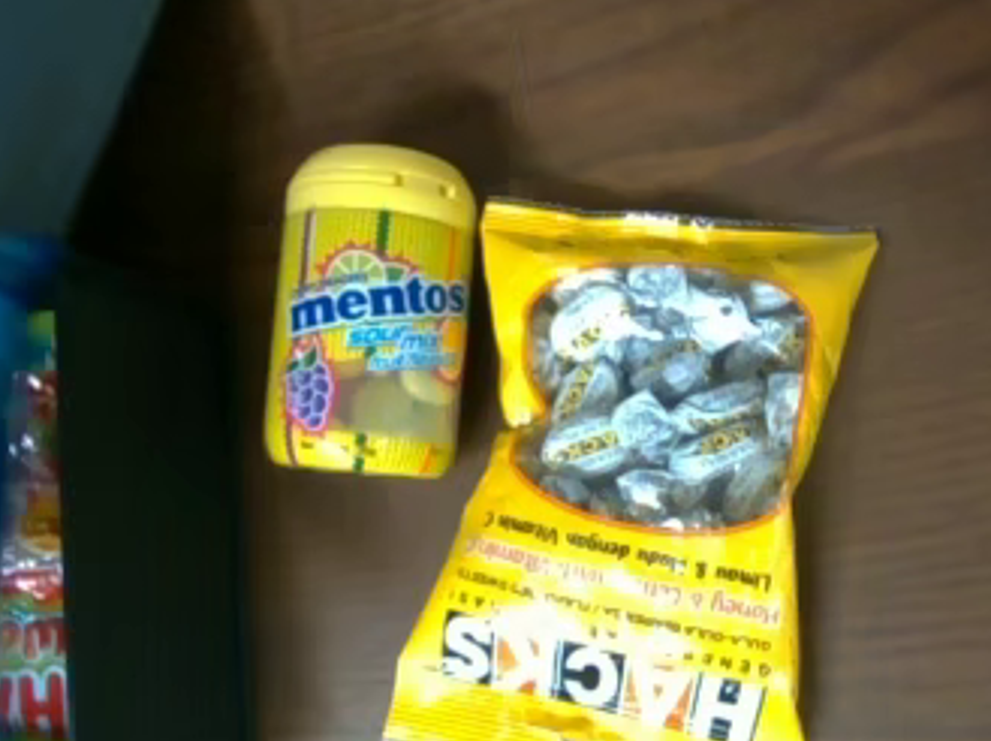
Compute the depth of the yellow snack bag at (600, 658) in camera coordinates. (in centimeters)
Approximately 26.1 cm.
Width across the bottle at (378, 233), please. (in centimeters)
Approximately 5.3 cm.
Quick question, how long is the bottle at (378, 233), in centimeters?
Approximately 9.0 cm.
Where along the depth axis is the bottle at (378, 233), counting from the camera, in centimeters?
Approximately 26.9 cm.
